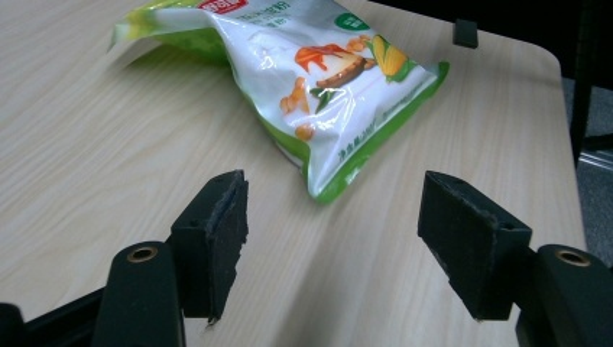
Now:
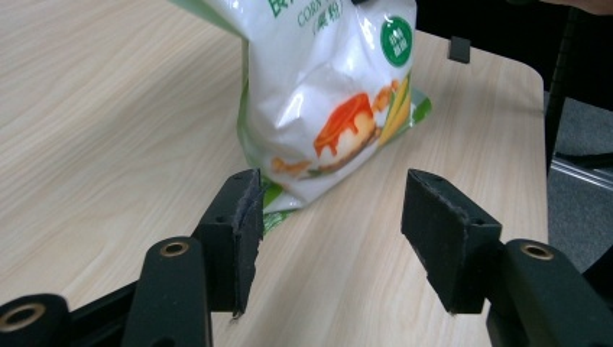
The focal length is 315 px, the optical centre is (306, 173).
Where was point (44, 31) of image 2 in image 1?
[0, 32]
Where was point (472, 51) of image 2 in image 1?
[479, 34]
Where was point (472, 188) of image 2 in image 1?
[493, 190]
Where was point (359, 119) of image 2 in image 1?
moved
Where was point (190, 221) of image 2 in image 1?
hidden
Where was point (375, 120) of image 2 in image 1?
moved
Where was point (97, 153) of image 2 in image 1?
[62, 172]
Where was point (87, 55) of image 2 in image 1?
[51, 58]
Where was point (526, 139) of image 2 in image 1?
[548, 130]
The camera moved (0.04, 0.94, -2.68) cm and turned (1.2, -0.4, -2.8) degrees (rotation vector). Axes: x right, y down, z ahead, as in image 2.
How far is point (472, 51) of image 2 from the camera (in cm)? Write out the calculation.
Match in image 1: (479, 34)
Lens distortion: small
Corrected for the turn = (479, 34) rotated by (-1.2, 0.4, 2.8) degrees = (487, 50)
Parallax in x = 487 − 472 = 15 px
Pixels from centre = 487 − 306 = 181 px
Depth = (focal length × move right − pixels from centre × move ahead) / parallax = (315 × 0.04 − 181 × (-2.68)) / 15 = (12.6 − (-485.08)) / 15 = 497.68 / 15 = 33.2 cm
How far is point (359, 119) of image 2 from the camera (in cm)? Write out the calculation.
Match in image 1: it moved, so can't triangulate
Depth by eye ≈ 16.8 cm
